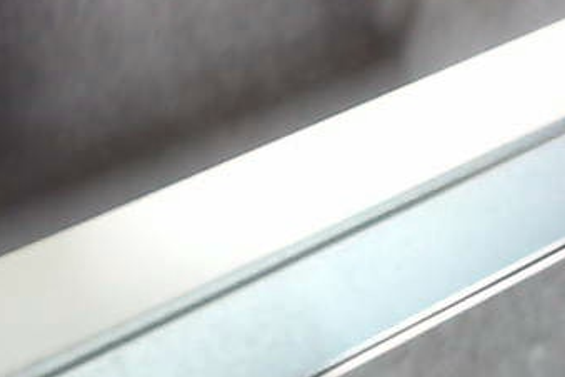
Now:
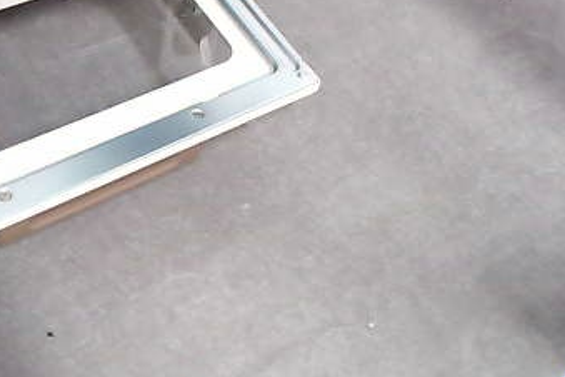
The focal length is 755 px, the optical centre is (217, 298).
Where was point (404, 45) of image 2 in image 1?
out of view
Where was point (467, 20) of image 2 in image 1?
out of view
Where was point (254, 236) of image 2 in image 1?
out of view
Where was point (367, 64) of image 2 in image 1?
out of view
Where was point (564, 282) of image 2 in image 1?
out of view
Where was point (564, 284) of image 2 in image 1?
out of view
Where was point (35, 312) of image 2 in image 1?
out of view
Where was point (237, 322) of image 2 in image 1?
out of view
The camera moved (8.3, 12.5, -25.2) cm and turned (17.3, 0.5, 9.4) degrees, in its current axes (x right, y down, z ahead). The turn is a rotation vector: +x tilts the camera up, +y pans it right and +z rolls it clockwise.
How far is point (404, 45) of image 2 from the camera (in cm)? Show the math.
In image 1: out of view, so can't triangulate
Depth by eye ≈ 55.6 cm
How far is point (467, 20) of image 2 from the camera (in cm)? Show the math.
In image 1: out of view, so can't triangulate
Depth by eye ≈ 58.2 cm
